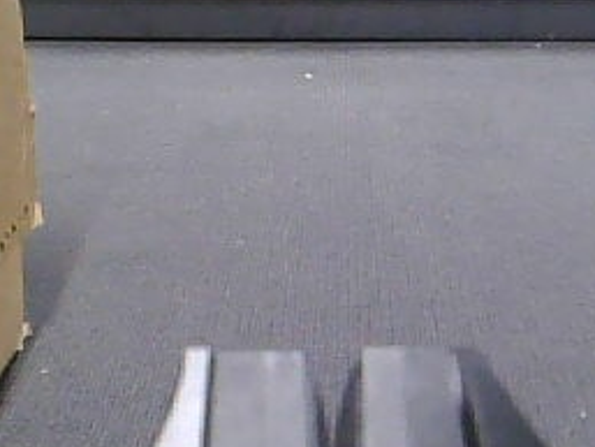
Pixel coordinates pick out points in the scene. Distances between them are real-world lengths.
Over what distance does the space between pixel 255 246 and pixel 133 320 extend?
9.5 centimetres

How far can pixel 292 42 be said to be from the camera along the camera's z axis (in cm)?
98.9

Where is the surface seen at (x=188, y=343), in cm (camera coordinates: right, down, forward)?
(-5.3, 5.8, 56.8)

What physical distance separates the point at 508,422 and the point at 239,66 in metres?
0.828

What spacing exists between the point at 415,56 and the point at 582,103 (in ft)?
0.572

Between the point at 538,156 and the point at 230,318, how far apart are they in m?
0.278

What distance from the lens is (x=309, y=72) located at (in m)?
0.877

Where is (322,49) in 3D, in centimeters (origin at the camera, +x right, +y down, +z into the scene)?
(2.2, -14.6, 95.0)

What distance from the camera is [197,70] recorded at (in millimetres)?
913

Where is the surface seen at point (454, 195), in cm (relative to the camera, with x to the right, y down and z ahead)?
(8.8, -1.6, 63.7)

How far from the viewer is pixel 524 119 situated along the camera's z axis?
29.92 inches

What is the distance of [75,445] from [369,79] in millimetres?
502

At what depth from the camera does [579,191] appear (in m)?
0.643

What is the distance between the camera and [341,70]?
34.64 inches

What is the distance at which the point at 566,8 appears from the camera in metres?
0.960

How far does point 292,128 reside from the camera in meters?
0.751

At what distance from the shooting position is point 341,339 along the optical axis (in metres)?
0.491

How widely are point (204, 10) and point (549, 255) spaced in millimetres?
610
